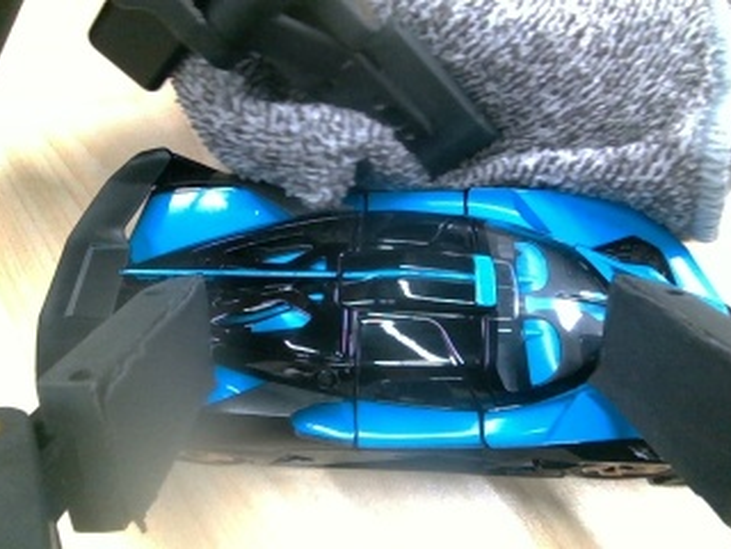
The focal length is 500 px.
Report the depth value at point x=716, y=101. I need it in centimetres.
10.6
Any idea how far point x=716, y=101 is from point x=583, y=401 (centimetres)?
7.0
what is distance of the cloth at x=585, y=104 to the camera
I need it in centimetres.
11.3
what depth is the toy car at x=382, y=332 at
I need it in centimetres.
9.7
What depth does the camera see point x=131, y=191 at (centimetres)?
11.5
Length of the straight line joining the toy car at x=382, y=332 and the cloth at x=585, y=104 (centimetres)?
7.0
Could you tell me how far apart point x=672, y=133 and point x=282, y=309 really are (centimetres)?
9.2
how far is point x=286, y=401 from point x=476, y=396 in real life
I need it in centimetres.
3.7
